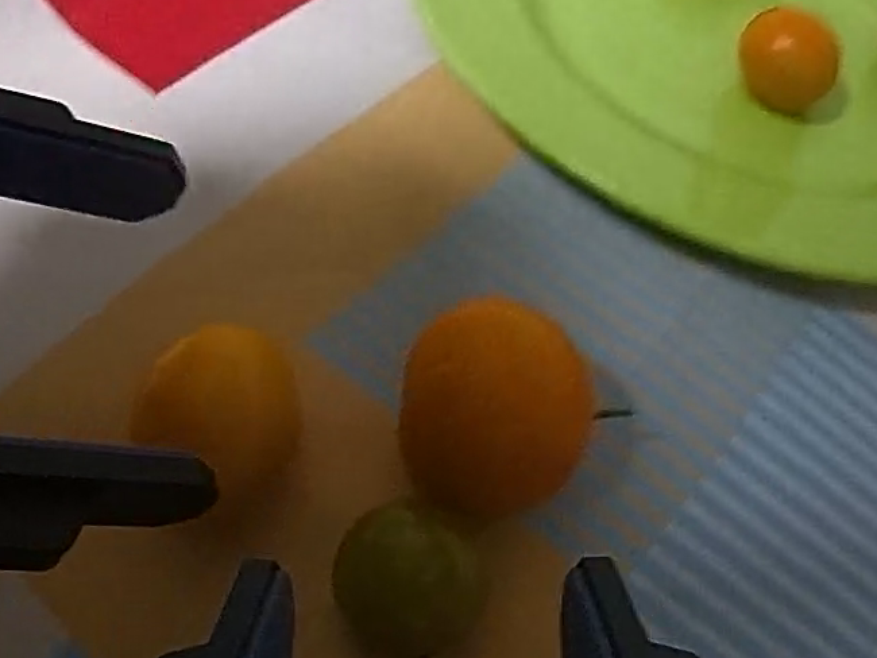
Exceeds 6 centimetres in width: the green fruit seen at (x=402, y=571)? (yes/no)
no
